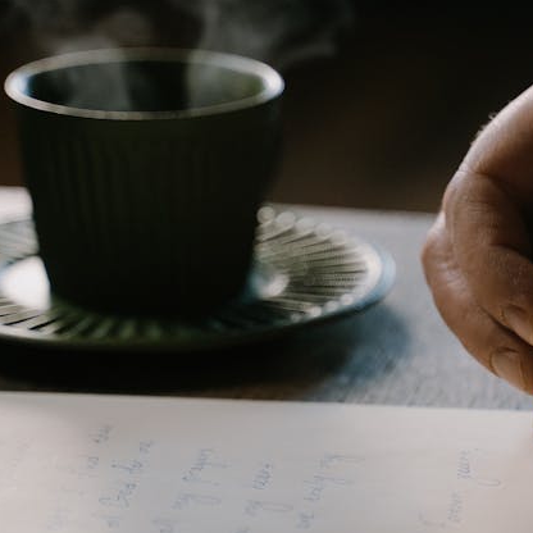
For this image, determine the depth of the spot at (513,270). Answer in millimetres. 546mm
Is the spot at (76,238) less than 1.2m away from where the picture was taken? yes
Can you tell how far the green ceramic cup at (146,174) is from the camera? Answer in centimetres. 58.4cm
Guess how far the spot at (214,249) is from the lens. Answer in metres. 0.599m
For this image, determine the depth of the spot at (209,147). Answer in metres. 0.587m
